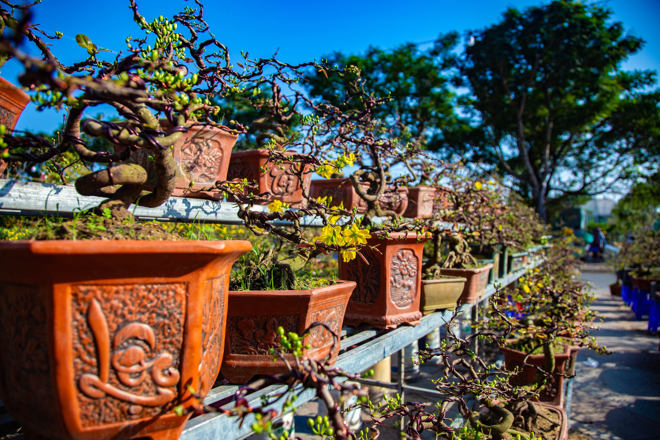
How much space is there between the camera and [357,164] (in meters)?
1.86

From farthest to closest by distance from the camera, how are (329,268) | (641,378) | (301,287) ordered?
(641,378) > (329,268) > (301,287)

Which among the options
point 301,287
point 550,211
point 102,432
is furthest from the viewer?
point 550,211

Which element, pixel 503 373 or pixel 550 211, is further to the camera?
pixel 550 211

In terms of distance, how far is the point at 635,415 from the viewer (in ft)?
10.7

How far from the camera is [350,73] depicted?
1.77 meters

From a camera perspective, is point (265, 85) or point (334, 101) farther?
point (334, 101)

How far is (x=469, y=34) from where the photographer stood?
14.8 metres

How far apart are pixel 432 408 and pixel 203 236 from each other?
3.07 metres

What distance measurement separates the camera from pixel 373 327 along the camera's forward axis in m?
1.66

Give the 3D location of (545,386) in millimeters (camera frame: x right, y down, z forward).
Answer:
(1379, 1067, 2568)

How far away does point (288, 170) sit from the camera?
1.90 m

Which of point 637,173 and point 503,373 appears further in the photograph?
point 637,173

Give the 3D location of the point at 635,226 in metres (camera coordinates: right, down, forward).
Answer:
(9.04, 0.18, 11.86)

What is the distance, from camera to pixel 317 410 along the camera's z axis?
3434 millimetres

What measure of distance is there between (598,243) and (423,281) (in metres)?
17.9

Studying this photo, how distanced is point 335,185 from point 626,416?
3049mm

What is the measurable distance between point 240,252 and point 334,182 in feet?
6.36

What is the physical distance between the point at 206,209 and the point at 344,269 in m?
0.61

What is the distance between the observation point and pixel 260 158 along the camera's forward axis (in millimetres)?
1785

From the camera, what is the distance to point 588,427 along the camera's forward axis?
3.07 meters

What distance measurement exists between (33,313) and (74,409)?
15 centimetres

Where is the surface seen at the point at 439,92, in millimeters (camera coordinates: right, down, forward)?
(3863, -4493, 14148)
